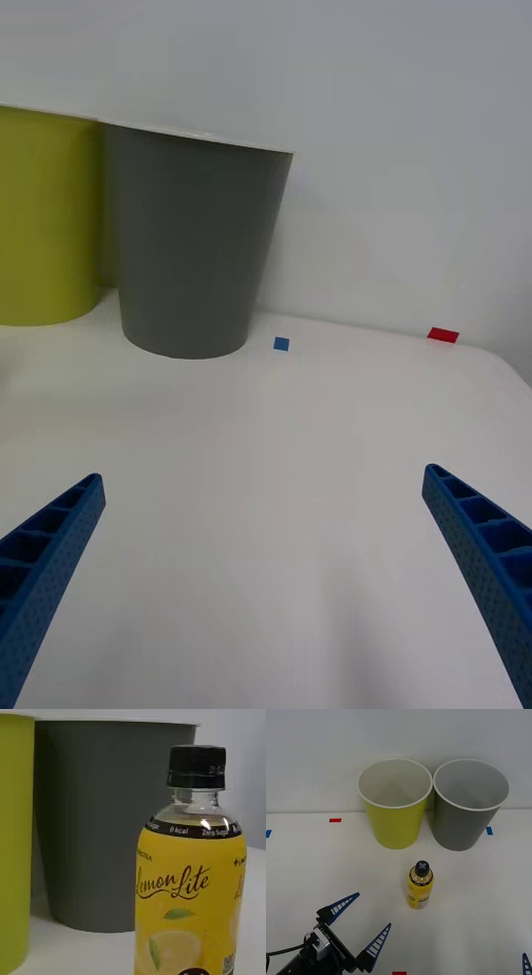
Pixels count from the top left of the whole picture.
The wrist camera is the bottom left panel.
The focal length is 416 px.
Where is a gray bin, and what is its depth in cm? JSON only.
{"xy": [106, 819], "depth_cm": 42.9}
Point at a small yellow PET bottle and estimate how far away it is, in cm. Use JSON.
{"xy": [187, 925], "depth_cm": 22.7}
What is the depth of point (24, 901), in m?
0.401
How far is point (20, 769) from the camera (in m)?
0.339
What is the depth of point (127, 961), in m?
0.423
